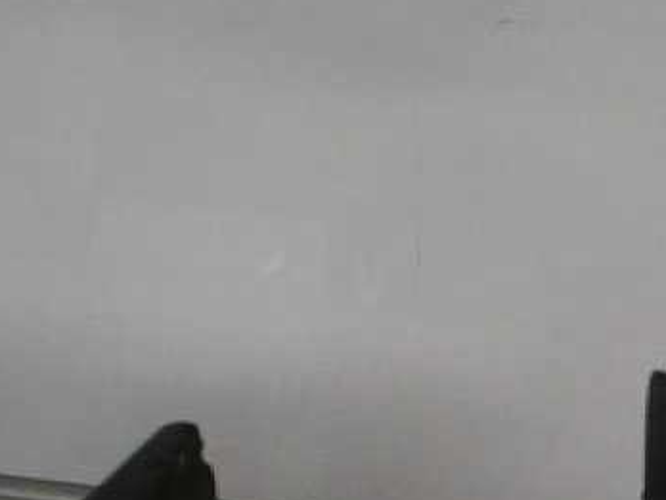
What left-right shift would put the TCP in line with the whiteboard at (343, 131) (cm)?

Left 3.1 cm

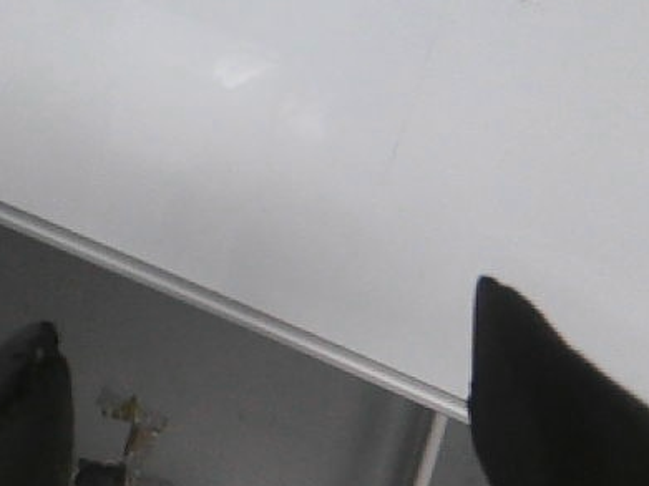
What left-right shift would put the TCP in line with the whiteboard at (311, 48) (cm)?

Right 1.9 cm

